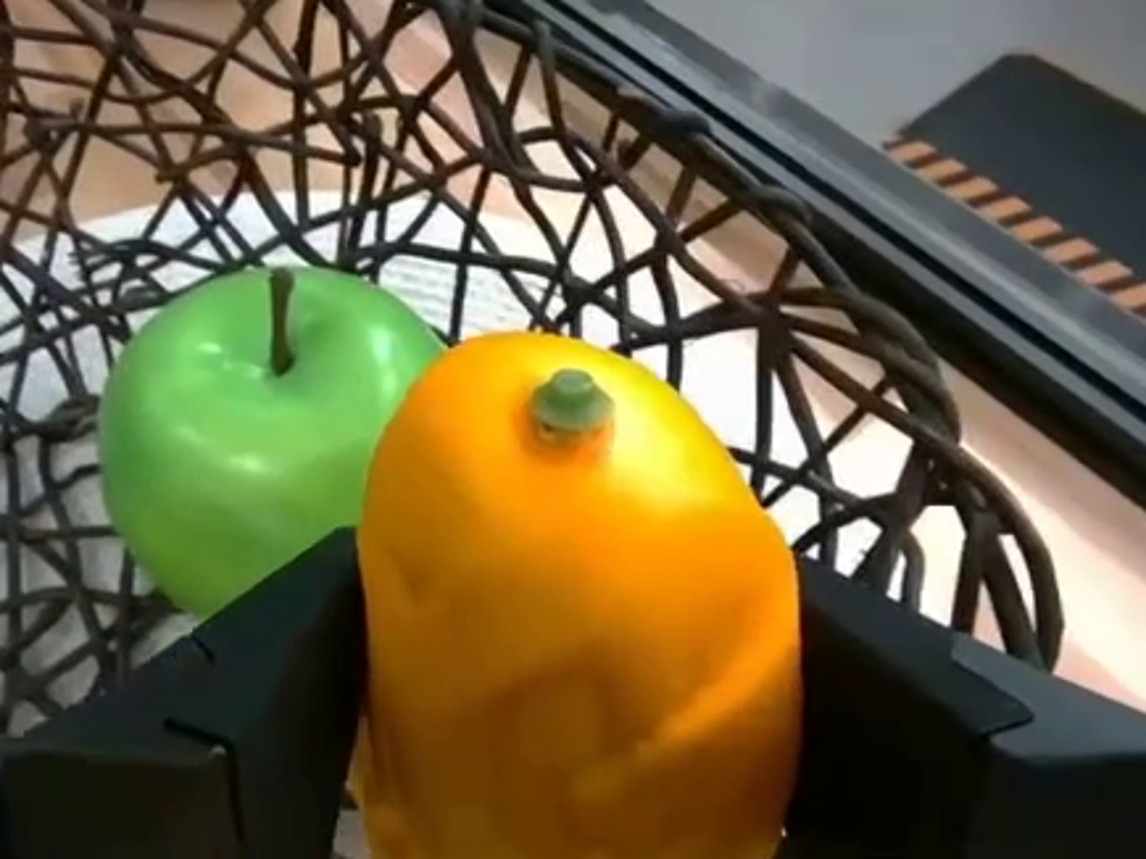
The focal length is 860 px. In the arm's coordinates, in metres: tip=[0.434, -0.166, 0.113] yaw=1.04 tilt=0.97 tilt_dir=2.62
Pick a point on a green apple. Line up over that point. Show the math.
Green apple: at (267, 370)
Going straight down, the gripper lands at: (563, 574)
Gap right in the image ≈ -0.054 m
Gap up in the image ≈ 0.060 m
Image right, in the arm's axes = (cos(yaw), sin(yaw)) = (cos(1.04), sin(1.04)) = (0.506, 0.862)
Image up, in the arm's axes = (-sin(yaw), cos(yaw)) = (-0.862, 0.506)
Move = gap right × image right + gap up × image up = -0.054 × (0.506, 0.862) + 0.060 × (-0.862, 0.506) = (-0.079, -0.016) m
Goal = tip + move = (0.434, -0.166) + (-0.079, -0.016) = (0.355, -0.182) m
Distance to move = √((-0.079)² + (-0.016)²) = 0.081 m
Lined up to begin with (within 0.02 m)? 0.081 ≥ 0.02, so no
